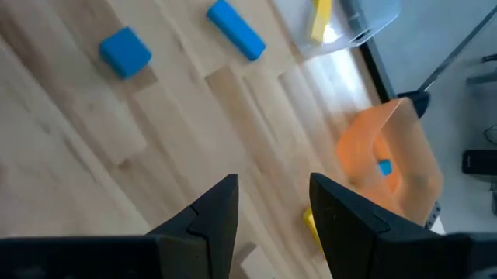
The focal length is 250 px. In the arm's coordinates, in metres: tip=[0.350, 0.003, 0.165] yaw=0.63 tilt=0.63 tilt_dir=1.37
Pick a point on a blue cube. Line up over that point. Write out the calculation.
Blue cube: pixel (125, 53)
Spot straight below the gripper: (183, 164)
Gap right in the picture: about -0.058 m
Gap up in the picture: about 0.098 m
Picture right, in the arm's axes = (cos(yaw), sin(yaw)) = (cos(0.63), sin(0.63)) = (0.808, 0.589)
Picture up, in the arm's axes = (-sin(yaw), cos(yaw)) = (-0.589, 0.808)
Move = gap right * picture right + gap up * picture up = -0.058 * (0.808, 0.589) + 0.098 * (-0.589, 0.808) = (-0.105, 0.045) m
Target = tip + move = (0.350, 0.003) + (-0.105, 0.045) = (0.245, 0.048) m
Distance to move = sqrt((-0.105)^2 + 0.045^2) = 0.114 m
Lined up before the move (within 0.02 m)? 0.114 >= 0.02, so no
